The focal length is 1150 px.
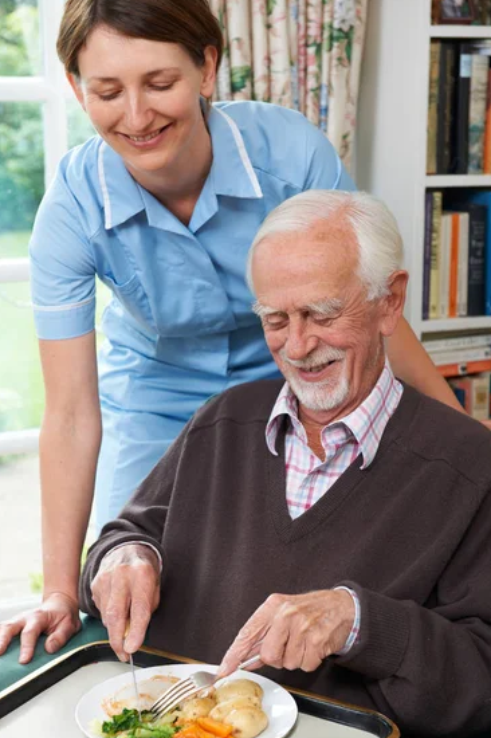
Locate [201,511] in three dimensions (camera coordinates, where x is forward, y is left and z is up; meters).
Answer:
(1.76, 0.07, -0.22)

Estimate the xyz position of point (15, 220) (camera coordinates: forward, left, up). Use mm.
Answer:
(3209, 642, 414)

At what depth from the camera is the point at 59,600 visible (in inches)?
71.7

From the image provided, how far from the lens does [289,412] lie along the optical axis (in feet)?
5.70

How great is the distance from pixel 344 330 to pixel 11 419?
1.89 meters

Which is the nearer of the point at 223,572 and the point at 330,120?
the point at 223,572

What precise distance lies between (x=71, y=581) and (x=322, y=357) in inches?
22.8

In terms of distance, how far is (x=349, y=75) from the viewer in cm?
308

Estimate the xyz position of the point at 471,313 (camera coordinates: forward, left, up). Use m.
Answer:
(3.25, -0.64, 0.16)

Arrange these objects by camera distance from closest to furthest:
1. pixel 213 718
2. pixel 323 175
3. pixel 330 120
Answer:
pixel 213 718, pixel 323 175, pixel 330 120

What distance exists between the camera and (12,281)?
125 inches

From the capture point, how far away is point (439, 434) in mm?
1658

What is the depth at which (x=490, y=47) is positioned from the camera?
309 centimetres

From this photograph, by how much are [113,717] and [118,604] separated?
0.82 feet

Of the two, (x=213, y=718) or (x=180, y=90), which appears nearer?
(x=213, y=718)

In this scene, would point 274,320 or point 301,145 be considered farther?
point 301,145

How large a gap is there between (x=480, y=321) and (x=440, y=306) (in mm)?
125

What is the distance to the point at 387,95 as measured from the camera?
3119 millimetres

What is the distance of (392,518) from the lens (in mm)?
1587

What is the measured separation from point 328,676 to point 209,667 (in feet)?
0.56

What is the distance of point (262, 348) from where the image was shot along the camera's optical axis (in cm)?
215

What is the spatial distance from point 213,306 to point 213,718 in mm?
920

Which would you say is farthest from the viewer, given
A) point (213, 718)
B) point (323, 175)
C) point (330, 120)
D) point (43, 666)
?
point (330, 120)
